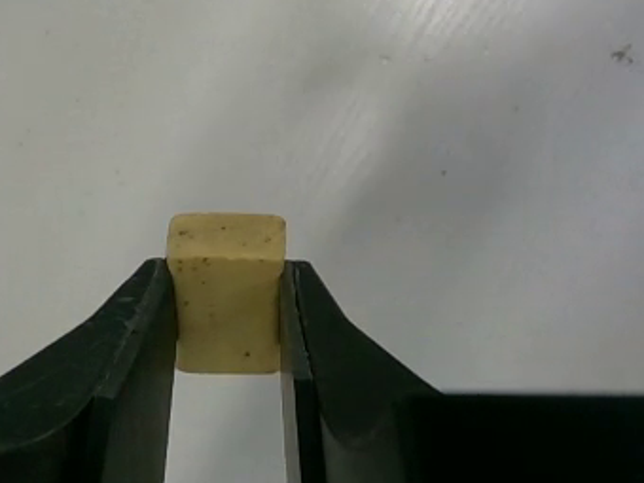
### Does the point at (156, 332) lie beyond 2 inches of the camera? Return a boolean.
true

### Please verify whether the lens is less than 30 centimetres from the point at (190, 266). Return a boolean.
true

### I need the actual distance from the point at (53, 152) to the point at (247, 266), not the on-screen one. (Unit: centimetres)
It comes to 27.3 centimetres.

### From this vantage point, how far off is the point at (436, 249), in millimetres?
357 millimetres, roughly.

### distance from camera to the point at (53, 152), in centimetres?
Approximately 36.7 centimetres.

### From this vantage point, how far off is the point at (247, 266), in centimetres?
Estimated at 12.8 centimetres.

